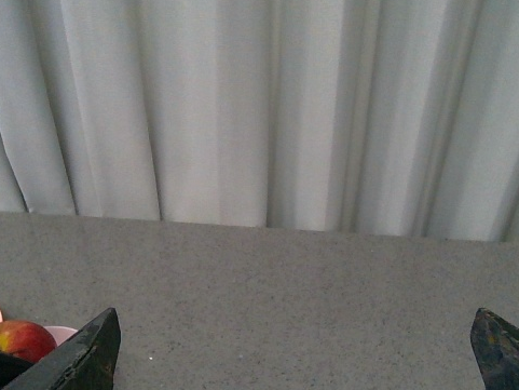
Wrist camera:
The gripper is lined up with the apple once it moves 197 millimetres to the left and 195 millimetres down.
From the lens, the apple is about 358 millimetres away.
